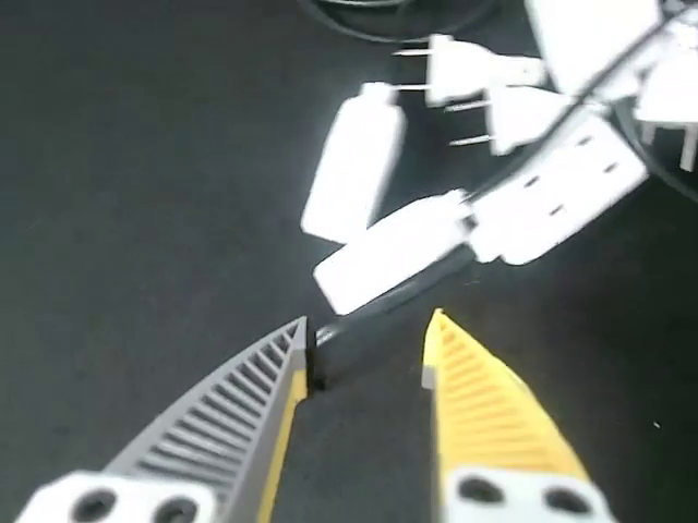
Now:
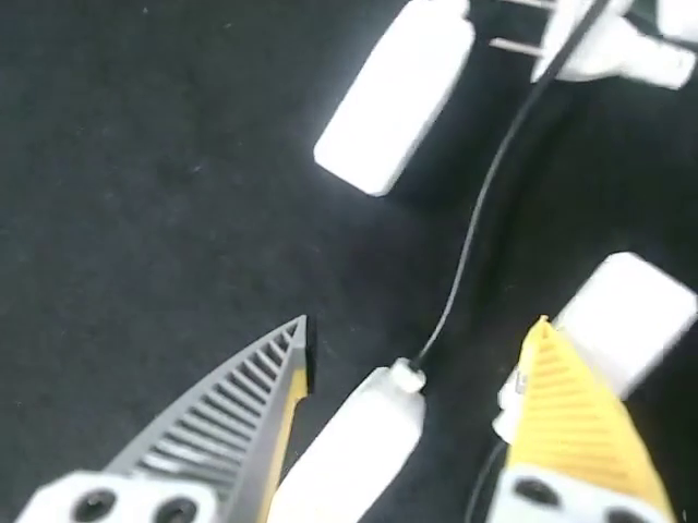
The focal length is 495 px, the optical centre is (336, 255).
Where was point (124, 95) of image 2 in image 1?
[167, 216]
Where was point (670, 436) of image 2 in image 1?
[637, 371]
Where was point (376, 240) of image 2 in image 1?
hidden
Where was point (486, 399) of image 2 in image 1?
hidden
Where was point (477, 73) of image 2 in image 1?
[415, 136]
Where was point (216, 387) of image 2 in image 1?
on the gripper
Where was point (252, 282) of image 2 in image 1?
hidden
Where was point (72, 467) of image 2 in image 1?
hidden
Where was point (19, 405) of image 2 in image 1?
hidden
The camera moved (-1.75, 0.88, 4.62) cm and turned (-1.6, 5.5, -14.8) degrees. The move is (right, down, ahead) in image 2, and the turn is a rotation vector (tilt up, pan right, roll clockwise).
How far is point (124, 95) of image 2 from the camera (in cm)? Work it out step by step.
Same point in image 1: (167, 216)
Lens distortion: small
Without the rotation = (167, 216) rotated by (1.6, -5.5, 14.8) degrees = (130, 151)
Shift in y = 151 − 95 = 56 px
Pixels from centre = 151 − 255 = -104 px
Depth = (focal length × move down − pixels from centre × move ahead) / shift = (495 × 0.88 − (-104) × 4.62) / 56 = (435.6 − (-480.48)) / 56 = 916.08 / 56 = 16.4 cm
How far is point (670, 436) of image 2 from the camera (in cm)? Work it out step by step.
Same point in image 1: (637, 371)
Lens distortion: small
Without the rotation = (637, 371) rotated by (1.6, -5.5, 14.8) degrees = (539, 414)
Shift in x = 539 − 670 = -131 px
Pixels from centre = 539 − 336 = 203 px
Depth = (focal length × move right − pixels from centre × move ahead) / shift = (495 × (-1.75) − 203 × 4.62) / (-131) = (-866.25 − 937.86) / (-131) = -1804.11 / (-131) = 13.8 cm
